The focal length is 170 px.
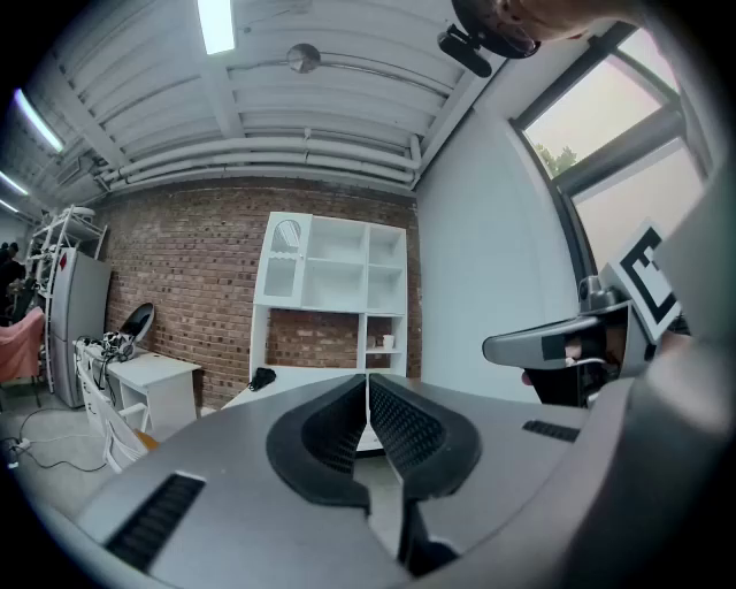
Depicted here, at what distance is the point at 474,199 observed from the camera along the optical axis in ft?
3.426

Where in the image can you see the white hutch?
(365,269)

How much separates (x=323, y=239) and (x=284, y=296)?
60.5 cm

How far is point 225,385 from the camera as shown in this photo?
3.545ft

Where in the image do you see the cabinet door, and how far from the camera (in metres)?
(284, 258), 1.049 metres

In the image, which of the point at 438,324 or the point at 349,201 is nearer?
the point at 438,324

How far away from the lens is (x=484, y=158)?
0.905 m

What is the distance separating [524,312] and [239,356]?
1.918 metres

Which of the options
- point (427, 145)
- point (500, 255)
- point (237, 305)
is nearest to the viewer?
point (500, 255)

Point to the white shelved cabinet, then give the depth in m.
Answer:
(335, 242), 1.404 m

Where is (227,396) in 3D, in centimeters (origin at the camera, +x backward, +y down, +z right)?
(-106.7, 86.3, -114.2)

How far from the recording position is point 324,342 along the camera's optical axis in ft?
4.375

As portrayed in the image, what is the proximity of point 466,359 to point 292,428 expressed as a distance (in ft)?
4.251

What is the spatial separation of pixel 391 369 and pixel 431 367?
0.379 metres

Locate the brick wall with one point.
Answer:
(194, 277)

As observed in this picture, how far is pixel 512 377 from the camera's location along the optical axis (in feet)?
2.340

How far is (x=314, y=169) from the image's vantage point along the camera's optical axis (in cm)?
140.1

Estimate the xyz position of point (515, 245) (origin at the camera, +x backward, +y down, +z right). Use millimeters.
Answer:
(-770, -254, 826)

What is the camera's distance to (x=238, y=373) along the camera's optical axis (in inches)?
44.41

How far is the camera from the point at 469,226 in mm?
1103

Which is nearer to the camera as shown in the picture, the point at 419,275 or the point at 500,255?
the point at 500,255
